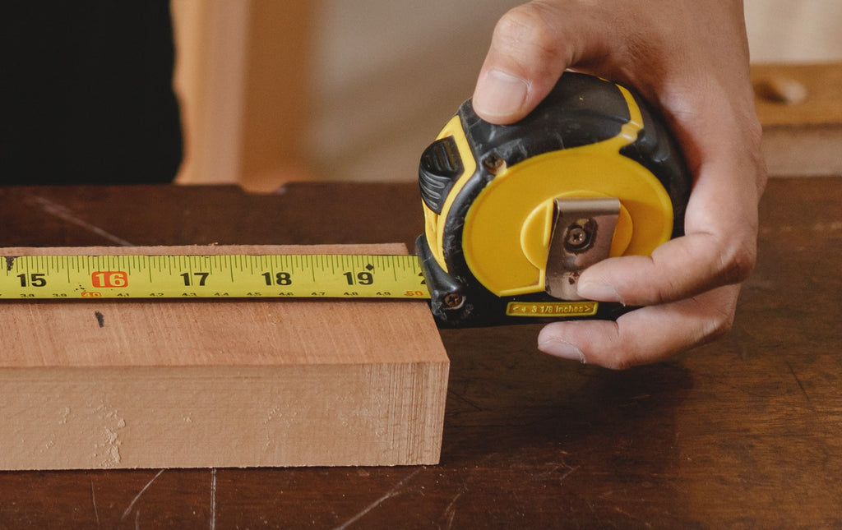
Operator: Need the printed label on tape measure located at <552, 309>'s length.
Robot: 28 mm
